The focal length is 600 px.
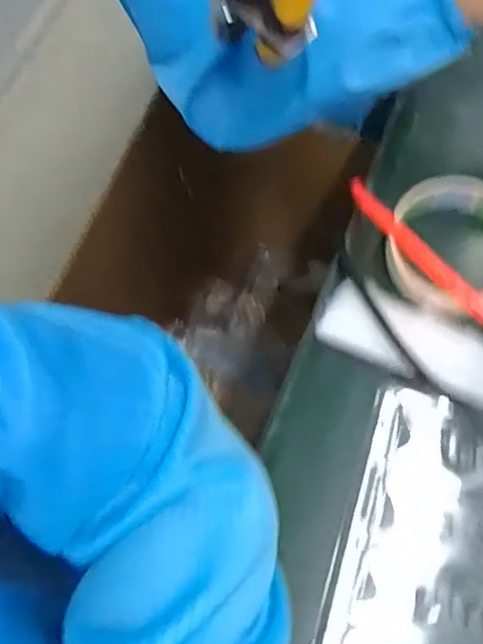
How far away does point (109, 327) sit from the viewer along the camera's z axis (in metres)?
0.310

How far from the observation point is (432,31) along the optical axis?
34.9cm

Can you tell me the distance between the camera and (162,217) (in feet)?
3.035

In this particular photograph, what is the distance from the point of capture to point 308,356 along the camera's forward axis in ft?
1.231

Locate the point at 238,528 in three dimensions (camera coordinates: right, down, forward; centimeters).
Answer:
(-0.1, 9.7, 28.3)

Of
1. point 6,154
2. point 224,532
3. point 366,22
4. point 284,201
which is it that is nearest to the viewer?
point 224,532

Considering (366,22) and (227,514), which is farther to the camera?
(366,22)

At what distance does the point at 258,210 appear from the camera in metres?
0.916

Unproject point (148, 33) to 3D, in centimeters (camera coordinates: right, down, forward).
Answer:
(-6.6, -20.7, 42.8)

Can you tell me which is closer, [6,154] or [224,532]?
[224,532]

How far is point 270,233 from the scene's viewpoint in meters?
0.926

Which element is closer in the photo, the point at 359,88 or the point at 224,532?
the point at 224,532

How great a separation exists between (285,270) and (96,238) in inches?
11.69

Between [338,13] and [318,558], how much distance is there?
1.060 ft

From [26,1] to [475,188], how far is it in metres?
1.169

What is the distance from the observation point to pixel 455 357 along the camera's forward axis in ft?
1.176

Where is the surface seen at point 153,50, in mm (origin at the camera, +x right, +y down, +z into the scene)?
(-65, -200, 439)

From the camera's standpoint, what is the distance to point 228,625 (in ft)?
0.891

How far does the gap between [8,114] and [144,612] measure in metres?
1.398

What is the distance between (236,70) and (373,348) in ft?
0.691

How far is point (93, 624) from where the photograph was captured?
0.939 feet

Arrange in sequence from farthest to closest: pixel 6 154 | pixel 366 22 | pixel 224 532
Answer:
pixel 6 154 → pixel 366 22 → pixel 224 532

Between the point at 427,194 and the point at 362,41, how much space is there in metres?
0.104
